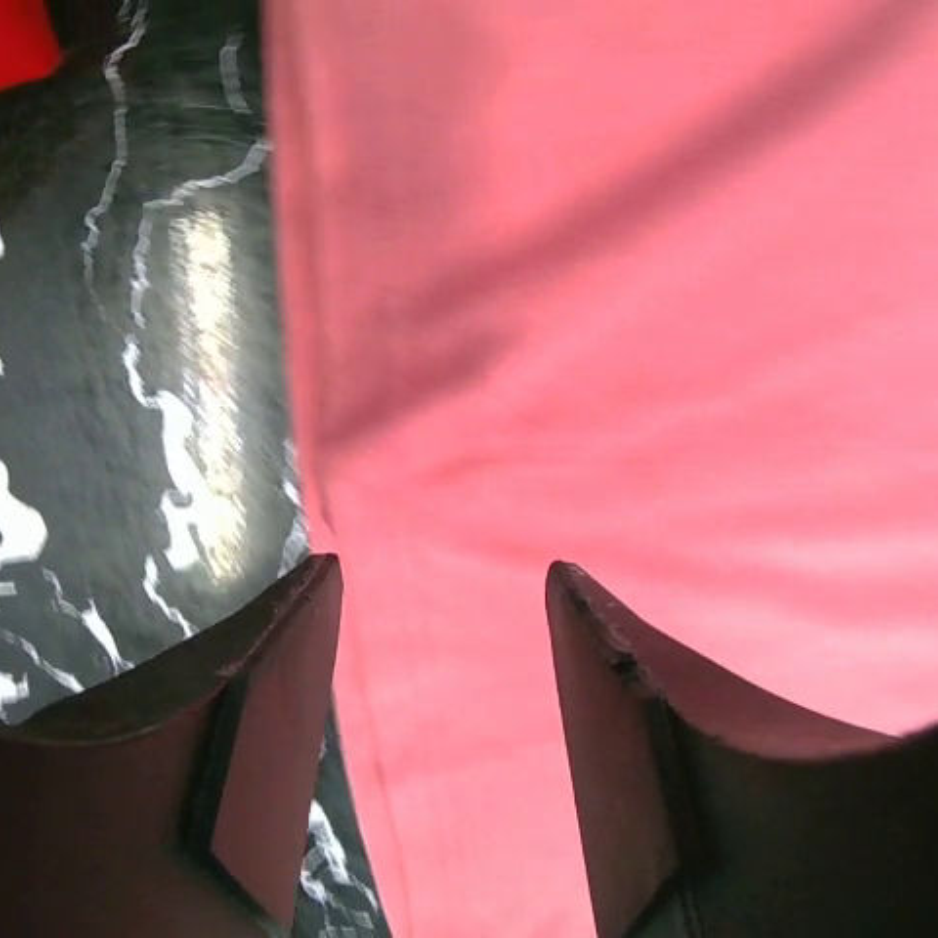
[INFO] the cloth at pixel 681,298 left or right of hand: right
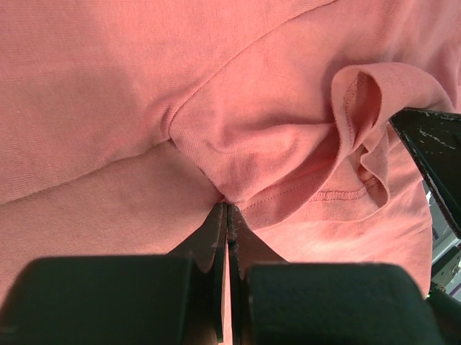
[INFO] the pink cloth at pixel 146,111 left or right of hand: left
